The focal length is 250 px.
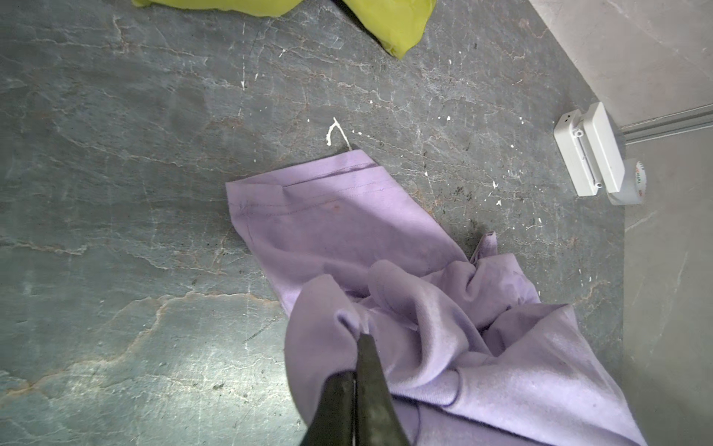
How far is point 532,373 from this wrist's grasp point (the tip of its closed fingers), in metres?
0.097

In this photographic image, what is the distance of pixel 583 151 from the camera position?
436 mm

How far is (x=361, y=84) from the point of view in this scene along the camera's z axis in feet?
0.790

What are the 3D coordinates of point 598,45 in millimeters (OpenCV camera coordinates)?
(484, -312, 498)

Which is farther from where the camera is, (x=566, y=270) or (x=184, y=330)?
(x=566, y=270)

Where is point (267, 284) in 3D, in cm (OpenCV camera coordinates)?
(-6.7, 5.0, 18.7)

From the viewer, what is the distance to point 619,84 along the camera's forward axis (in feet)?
1.836

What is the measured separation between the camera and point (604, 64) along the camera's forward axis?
530 millimetres

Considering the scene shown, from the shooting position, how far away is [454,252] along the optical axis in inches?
10.72

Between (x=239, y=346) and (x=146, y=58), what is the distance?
188 millimetres

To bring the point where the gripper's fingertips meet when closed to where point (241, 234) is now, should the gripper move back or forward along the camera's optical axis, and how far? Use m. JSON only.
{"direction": "forward", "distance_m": 0.080}

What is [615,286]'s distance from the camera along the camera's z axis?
0.545m

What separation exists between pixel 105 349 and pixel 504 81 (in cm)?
49.8

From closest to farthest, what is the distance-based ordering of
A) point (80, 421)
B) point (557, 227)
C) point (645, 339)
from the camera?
1. point (80, 421)
2. point (557, 227)
3. point (645, 339)

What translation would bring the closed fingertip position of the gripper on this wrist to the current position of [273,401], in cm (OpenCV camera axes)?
(-6.0, 7.9, 8.9)

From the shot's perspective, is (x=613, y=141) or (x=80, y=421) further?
(x=613, y=141)

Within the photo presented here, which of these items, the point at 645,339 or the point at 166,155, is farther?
the point at 645,339

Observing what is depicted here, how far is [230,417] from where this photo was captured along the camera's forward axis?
6.65 inches

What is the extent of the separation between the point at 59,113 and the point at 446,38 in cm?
35.9

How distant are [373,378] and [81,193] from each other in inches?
7.18

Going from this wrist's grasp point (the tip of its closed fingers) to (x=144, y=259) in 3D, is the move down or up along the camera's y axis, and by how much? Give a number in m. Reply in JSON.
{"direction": "up", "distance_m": 0.024}

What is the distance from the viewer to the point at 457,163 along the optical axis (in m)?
0.305

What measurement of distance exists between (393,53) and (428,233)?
0.172m

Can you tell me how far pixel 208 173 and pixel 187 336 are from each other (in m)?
0.100

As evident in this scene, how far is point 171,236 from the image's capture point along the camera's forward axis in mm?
160

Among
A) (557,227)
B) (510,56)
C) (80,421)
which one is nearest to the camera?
(80,421)

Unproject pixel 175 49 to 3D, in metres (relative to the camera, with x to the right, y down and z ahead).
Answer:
(-0.121, -0.102, 0.167)
